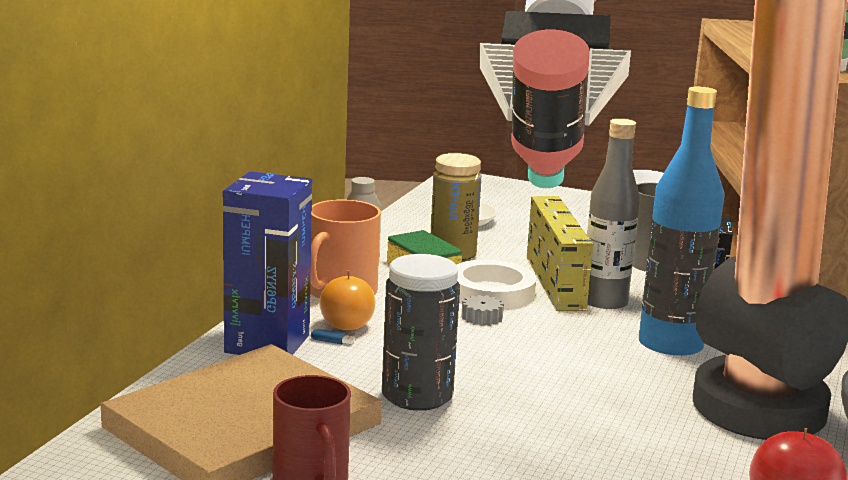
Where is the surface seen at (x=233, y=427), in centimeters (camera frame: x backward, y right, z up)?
(-114.9, -17.7, -17.4)

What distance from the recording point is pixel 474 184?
162.4 centimetres

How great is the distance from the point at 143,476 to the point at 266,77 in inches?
33.73

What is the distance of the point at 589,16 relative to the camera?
1071 mm

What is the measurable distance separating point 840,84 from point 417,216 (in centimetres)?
66.9

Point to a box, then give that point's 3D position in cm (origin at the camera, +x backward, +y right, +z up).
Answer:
(219,416), at (-116.8, -19.3, -16.7)

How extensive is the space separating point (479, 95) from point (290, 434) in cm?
381.7

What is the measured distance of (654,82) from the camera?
187.92 inches

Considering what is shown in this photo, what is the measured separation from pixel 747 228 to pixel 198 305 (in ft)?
2.80

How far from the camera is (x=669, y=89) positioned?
478.2 centimetres

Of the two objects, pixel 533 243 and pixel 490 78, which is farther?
pixel 533 243

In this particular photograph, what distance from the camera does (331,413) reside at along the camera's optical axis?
1.06m

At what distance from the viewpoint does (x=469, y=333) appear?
1.44 m

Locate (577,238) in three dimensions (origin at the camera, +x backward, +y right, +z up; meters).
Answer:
(-1.506, 0.187, 0.002)

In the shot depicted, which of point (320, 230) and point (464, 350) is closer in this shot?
point (464, 350)

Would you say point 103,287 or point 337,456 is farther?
point 103,287

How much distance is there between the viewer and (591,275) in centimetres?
152.8

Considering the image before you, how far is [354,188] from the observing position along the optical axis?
1.60m
